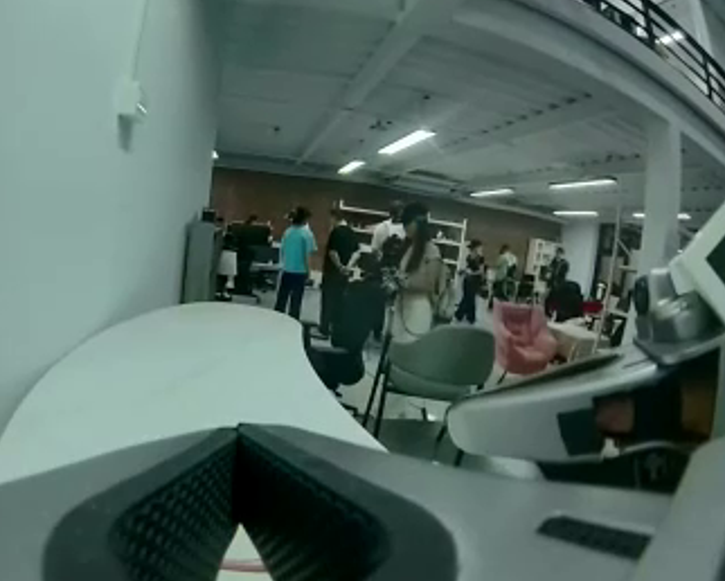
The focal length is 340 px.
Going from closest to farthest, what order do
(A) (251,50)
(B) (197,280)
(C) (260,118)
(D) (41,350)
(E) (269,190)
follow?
(D) (41,350) → (B) (197,280) → (A) (251,50) → (C) (260,118) → (E) (269,190)

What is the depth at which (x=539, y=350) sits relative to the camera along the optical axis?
3.91m

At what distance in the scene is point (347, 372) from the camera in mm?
2340

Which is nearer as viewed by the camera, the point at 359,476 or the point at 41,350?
the point at 359,476

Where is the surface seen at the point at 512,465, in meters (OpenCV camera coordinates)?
(0.908, 0.990, 1.957)

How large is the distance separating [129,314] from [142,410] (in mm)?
580

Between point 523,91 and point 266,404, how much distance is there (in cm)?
375.5

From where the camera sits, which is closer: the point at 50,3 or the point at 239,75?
the point at 50,3

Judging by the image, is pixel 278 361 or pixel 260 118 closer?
pixel 278 361

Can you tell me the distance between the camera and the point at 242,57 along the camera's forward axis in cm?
252.2

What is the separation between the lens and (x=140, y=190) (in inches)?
32.50

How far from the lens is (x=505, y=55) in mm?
2484

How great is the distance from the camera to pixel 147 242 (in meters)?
0.97

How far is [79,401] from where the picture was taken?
15.52 inches

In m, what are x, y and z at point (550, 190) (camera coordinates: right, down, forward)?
(3.124, -1.522, 5.515)

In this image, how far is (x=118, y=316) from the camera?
2.532 ft

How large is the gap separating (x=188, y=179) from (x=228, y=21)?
1.54 meters

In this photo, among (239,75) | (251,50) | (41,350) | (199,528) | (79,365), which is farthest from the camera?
(239,75)

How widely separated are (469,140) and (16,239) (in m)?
5.14

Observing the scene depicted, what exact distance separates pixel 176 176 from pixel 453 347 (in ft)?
4.52

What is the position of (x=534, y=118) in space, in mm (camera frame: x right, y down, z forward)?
(2044, -1834, 3662)

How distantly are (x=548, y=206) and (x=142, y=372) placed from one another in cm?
654.7

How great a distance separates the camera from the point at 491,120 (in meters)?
3.99
